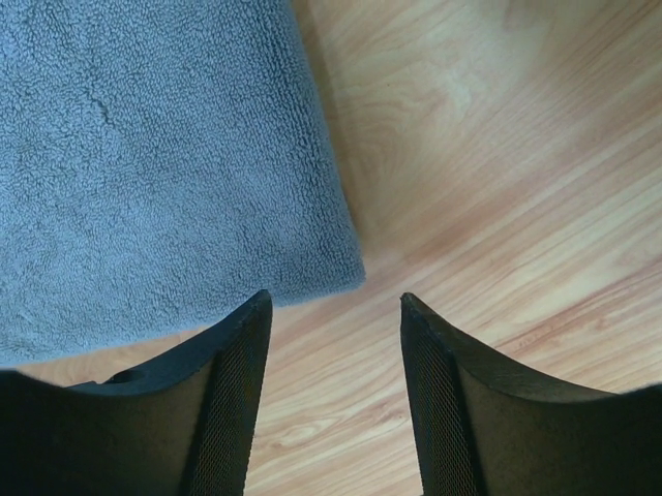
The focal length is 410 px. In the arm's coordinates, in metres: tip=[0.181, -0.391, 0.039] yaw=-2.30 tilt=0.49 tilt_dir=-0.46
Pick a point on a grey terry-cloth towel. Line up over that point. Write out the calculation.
Grey terry-cloth towel: at (171, 190)
Spot straight below the gripper: (338, 294)
Error right in the picture ≈ -0.063 m
Error up in the picture ≈ 0.039 m
Picture right, in the arm's axes = (cos(yaw), sin(yaw)) = (cos(-2.30), sin(-2.30)) = (-0.666, -0.746)
Picture up, in the arm's axes = (-sin(yaw), cos(yaw)) = (0.746, -0.666)
Move = error right * picture right + error up * picture up = -0.063 * (-0.666, -0.746) + 0.039 * (0.746, -0.666) = (0.071, 0.021) m
Goal = tip + move = (0.181, -0.391) + (0.071, 0.021) = (0.252, -0.370) m
Length of the move = sqrt(0.071^2 + 0.021^2) = 0.074 m
Lined up already (within 0.02 m)? 0.074 >= 0.02, so no
